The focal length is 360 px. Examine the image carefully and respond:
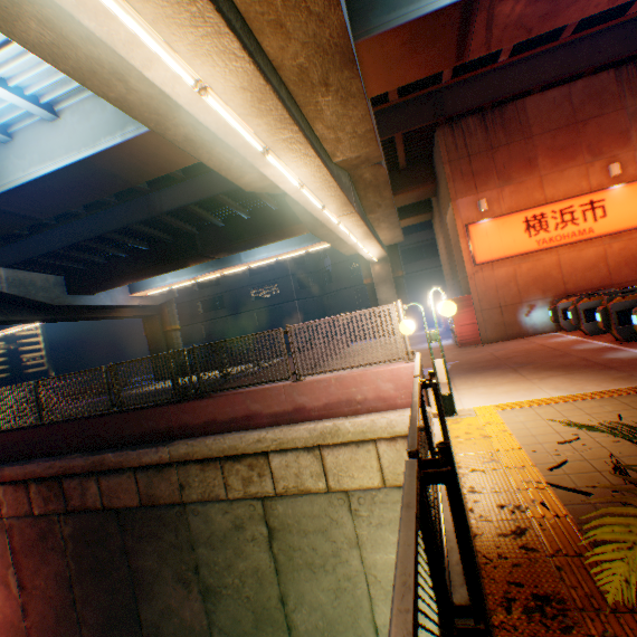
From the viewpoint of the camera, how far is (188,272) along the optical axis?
91.7ft

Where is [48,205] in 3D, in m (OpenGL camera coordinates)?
(-8.70, 3.65, -11.67)

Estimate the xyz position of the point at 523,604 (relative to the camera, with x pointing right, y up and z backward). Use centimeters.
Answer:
(134, -186, -231)

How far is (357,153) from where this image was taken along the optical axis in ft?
34.8

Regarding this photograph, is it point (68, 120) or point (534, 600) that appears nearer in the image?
point (534, 600)

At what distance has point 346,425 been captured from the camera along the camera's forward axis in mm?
7150

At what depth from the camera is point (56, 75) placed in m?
8.68

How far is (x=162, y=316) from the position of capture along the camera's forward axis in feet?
113

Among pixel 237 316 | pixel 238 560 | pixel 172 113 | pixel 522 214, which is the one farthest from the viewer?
pixel 237 316

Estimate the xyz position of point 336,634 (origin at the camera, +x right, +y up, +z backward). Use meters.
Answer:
(0.40, -6.73, -7.59)

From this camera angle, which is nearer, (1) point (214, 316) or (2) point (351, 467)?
(2) point (351, 467)

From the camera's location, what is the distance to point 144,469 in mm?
8753

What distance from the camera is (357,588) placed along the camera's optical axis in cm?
745

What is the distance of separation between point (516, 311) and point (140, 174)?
13971 millimetres

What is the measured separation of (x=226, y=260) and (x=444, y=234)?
15.8 metres

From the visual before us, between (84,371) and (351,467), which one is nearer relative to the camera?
(351,467)

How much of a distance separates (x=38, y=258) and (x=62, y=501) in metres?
17.1

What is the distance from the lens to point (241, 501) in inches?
319

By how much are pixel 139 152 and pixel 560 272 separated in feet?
47.9

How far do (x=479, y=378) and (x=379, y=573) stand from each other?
4.82 m

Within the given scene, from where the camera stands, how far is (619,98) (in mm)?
12548

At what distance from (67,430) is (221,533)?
508 centimetres

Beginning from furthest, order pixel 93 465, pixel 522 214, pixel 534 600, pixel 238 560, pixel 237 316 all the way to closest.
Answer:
pixel 237 316
pixel 522 214
pixel 93 465
pixel 238 560
pixel 534 600
